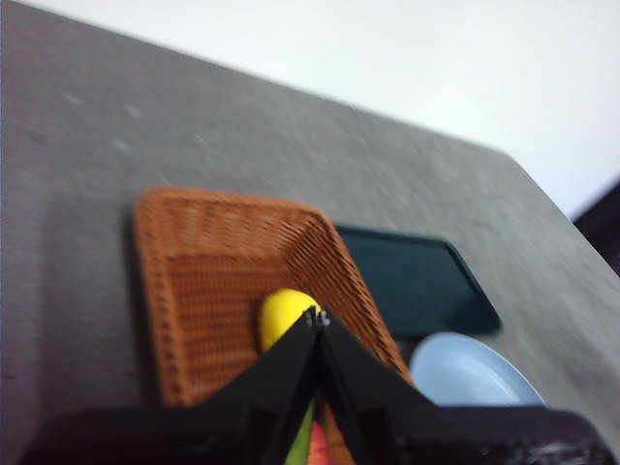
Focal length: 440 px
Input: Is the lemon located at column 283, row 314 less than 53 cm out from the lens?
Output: Yes.
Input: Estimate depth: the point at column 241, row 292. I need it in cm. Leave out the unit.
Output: 40.3
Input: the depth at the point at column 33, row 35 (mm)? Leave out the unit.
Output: 528
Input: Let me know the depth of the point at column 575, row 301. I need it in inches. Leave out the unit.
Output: 29.9
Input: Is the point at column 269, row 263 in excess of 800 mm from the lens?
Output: No.
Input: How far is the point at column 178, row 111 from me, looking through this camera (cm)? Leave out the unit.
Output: 56.7
